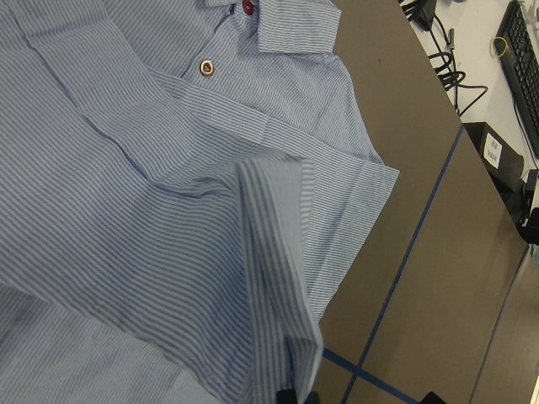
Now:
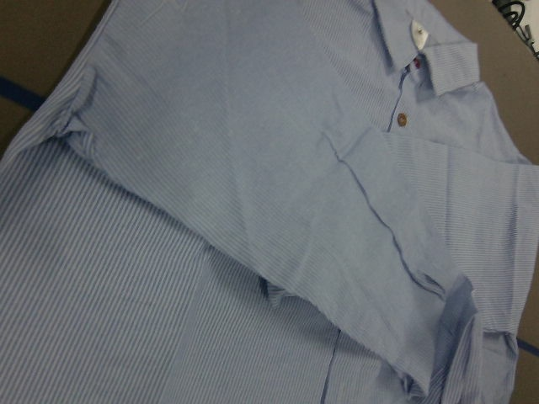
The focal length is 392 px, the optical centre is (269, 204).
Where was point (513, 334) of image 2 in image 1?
hidden
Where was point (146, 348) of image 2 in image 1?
out of view
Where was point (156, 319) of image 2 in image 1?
out of view
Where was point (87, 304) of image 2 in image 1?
out of view
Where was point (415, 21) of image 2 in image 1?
out of view
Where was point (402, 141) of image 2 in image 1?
[197, 93]
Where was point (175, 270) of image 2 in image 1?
out of view
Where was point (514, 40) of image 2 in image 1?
[403, 27]
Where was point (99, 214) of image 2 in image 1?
out of view
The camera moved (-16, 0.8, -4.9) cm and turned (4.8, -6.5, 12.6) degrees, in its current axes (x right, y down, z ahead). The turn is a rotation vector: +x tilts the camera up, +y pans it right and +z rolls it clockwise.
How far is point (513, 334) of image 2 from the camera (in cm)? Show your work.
Match in image 1: hidden, so can't triangulate
Depth ≈ 44.5 cm
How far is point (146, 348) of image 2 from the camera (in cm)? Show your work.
Match in image 1: out of view, so can't triangulate
Depth ≈ 22.9 cm
